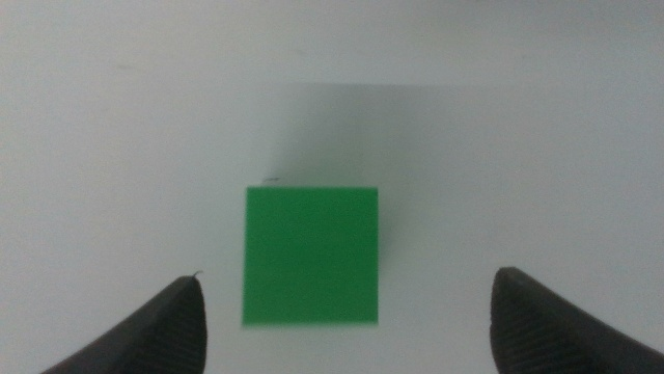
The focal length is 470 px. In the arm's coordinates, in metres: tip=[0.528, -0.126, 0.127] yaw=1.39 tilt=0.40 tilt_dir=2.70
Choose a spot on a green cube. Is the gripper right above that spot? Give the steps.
Green cube: pixel (310, 256)
Going straight down, the gripper lands at: (328, 276)
Error right in the image: about -0.006 m
Error up in the image: about 0.007 m
Image right, in the arm's axes = (cos(yaw), sin(yaw)) = (cos(1.39), sin(1.39)) = (0.180, 0.984)
Image up, in the arm's axes = (-sin(yaw), cos(yaw)) = (-0.984, 0.180)
Move = error right * image right + error up * image up = -0.006 * (0.180, 0.984) + 0.007 * (-0.984, 0.180) = (-0.008, -0.005) m
Goal = tip + move = (0.528, -0.126) + (-0.008, -0.005) = (0.520, -0.131) m
Distance to move = sqrt((-0.008)^2 + (-0.005)^2) = 0.009 m
Lined up (within 0.02 m)? 0.009 < 0.02, so yes
